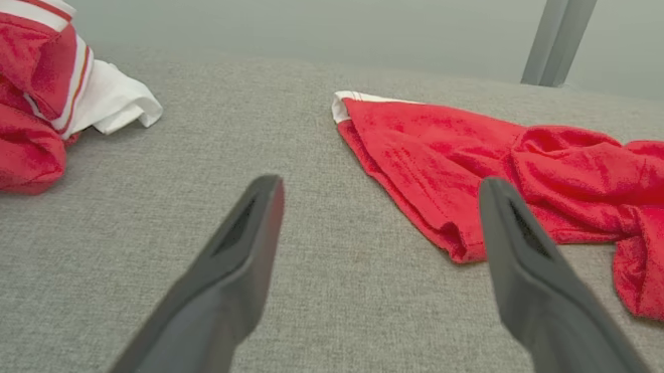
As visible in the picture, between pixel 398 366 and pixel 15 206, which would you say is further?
pixel 15 206

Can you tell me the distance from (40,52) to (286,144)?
0.137 meters

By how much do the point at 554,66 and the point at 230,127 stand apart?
1.955 feet

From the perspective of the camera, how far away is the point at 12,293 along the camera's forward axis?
20.8cm

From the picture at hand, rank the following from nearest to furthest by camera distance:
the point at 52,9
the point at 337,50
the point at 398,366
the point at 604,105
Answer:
the point at 398,366
the point at 52,9
the point at 604,105
the point at 337,50

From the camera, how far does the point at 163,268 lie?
0.222 metres

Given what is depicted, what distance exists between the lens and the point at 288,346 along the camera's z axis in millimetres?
197

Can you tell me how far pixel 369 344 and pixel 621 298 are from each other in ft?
0.407

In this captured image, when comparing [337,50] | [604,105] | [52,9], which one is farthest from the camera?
[337,50]

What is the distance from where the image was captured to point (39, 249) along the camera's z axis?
22.6cm

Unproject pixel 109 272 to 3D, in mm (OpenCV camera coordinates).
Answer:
(-96, 37, 218)

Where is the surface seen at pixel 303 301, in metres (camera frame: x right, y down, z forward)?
(-0.012, 0.049, 0.214)

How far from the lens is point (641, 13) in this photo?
669 mm

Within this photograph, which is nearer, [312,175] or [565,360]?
[565,360]

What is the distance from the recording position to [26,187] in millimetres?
247

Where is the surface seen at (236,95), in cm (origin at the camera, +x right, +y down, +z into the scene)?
(-6.7, -6.6, 35.1)

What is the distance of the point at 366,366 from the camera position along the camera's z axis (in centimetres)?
19.3

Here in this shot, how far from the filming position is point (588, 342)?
6.9 cm

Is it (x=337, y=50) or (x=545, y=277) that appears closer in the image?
(x=545, y=277)

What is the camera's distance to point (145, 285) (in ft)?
0.706

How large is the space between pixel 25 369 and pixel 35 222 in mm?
80

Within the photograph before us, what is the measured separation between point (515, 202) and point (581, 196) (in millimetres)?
186

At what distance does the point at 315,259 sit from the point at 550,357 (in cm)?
16.4
